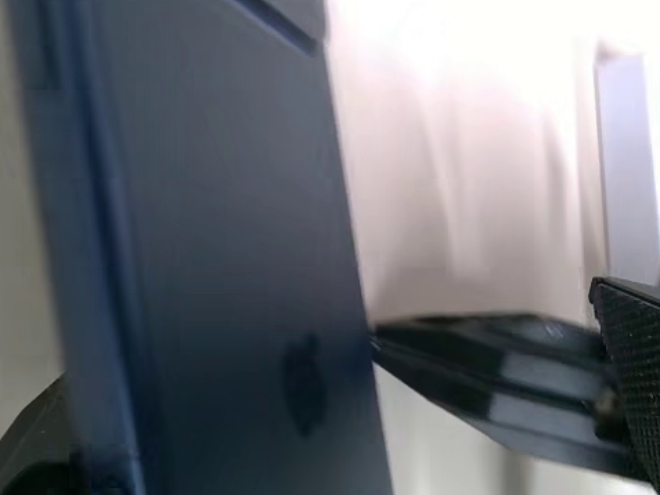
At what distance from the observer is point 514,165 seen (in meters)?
0.182

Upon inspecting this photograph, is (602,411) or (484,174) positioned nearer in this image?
(602,411)

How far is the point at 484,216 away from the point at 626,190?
0.097 metres

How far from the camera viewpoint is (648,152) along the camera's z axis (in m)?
0.222

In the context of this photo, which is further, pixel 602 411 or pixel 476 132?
pixel 476 132

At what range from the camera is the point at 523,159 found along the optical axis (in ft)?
0.611

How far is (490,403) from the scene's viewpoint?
118 mm

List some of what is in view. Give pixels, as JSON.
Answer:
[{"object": "phone", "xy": [204, 273]}]

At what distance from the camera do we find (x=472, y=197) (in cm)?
16.5

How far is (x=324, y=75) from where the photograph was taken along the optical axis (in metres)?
0.119

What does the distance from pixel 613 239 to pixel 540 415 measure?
0.139 meters

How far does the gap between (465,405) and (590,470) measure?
0.103ft

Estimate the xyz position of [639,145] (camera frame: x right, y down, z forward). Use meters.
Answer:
(0.132, -0.043, 0.224)

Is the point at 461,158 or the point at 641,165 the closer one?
the point at 461,158

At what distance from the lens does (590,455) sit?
0.390 ft

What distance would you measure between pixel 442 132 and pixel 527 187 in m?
0.049

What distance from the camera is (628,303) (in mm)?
87

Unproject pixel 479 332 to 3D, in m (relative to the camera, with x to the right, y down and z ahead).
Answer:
(0.033, 0.019, 0.120)
